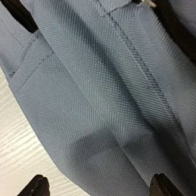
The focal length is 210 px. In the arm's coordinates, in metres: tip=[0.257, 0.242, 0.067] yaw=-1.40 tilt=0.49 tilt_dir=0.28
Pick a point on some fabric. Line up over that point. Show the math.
Fabric: at (142, 74)
Where the gripper would land: (107, 166)
Error right in the picture ≈ 0.019 m
Error up in the picture ≈ 0.055 m
Picture right, in the arm's axes = (cos(yaw), sin(yaw)) = (cos(-1.40), sin(-1.40)) = (0.170, -0.985)
Picture up, in the arm's axes = (-sin(yaw), cos(yaw)) = (0.985, 0.170)
Move = error right × picture right + error up × picture up = 0.019 × (0.170, -0.985) + 0.055 × (0.985, 0.170) = (0.057, -0.009) m
Target = tip + move = (0.257, 0.242) + (0.057, -0.009) = (0.314, 0.233) m
Distance to move = √(0.057² + (-0.009)²) = 0.058 m
Lined up already (within 0.02 m)? 0.058 ≥ 0.02, so no
